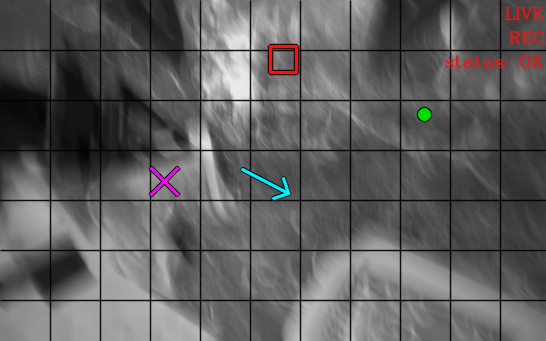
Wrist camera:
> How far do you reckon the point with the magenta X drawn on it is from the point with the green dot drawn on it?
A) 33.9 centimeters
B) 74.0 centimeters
A
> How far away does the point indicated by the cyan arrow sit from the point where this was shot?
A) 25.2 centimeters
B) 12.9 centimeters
A
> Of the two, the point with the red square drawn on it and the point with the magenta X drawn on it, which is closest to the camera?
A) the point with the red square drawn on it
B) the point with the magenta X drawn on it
A
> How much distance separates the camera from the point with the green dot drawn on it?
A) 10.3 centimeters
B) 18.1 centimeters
B
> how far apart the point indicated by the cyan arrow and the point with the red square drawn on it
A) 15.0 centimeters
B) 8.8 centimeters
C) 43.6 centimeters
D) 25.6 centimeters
A
